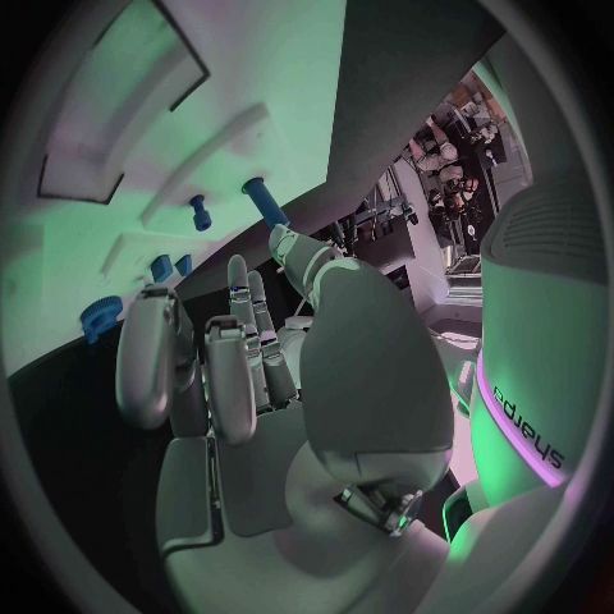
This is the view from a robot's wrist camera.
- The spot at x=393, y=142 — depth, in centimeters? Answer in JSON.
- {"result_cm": 18.9}
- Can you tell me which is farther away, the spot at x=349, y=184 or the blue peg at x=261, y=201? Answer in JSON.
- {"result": "spot at x=349, y=184"}
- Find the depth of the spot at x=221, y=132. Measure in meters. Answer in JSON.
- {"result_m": 0.073}
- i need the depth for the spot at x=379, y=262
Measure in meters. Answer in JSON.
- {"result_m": 1.442}
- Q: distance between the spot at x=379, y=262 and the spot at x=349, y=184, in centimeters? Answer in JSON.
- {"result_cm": 128.7}
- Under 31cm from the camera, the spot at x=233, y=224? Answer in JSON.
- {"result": true}
